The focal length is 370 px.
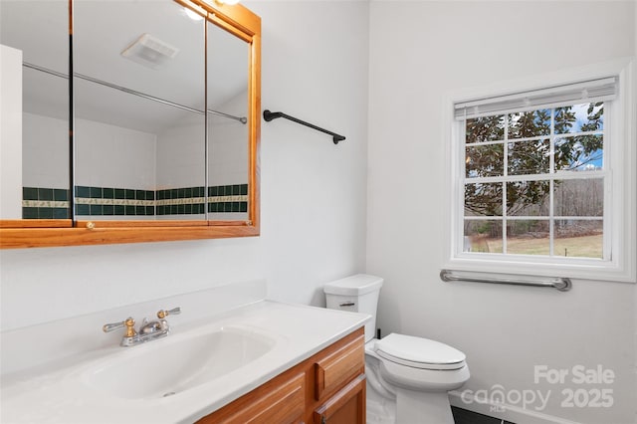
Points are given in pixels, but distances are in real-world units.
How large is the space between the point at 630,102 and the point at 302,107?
1.68 m

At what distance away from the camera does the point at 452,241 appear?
2355mm

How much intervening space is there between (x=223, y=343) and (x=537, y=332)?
1.79m

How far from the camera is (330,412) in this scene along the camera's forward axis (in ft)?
3.98

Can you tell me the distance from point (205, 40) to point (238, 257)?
856mm

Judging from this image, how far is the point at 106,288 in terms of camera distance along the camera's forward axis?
1.12m

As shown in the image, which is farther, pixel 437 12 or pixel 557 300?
pixel 437 12

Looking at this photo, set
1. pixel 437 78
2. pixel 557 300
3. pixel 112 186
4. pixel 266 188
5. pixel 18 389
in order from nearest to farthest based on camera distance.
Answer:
pixel 18 389, pixel 112 186, pixel 266 188, pixel 557 300, pixel 437 78

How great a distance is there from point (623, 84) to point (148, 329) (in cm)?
246

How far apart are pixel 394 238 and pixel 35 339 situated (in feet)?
6.66

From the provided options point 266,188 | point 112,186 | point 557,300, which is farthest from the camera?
point 557,300

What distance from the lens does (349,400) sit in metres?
1.35

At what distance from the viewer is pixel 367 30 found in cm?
267

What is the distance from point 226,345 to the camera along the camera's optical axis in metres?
1.26

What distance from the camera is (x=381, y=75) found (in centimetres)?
263

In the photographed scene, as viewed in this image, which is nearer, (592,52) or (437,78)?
(592,52)

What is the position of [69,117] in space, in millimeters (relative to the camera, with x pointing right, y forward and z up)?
(-654, 971, 247)

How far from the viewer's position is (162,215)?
3.91ft

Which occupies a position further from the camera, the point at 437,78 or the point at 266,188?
the point at 437,78

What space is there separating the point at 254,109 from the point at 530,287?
70.8 inches

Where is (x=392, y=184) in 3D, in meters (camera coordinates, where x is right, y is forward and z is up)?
(0.51, 2.56, 0.19)

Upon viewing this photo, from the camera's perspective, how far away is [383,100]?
2609 millimetres

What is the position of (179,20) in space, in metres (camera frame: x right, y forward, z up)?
(-0.47, 1.25, 0.65)
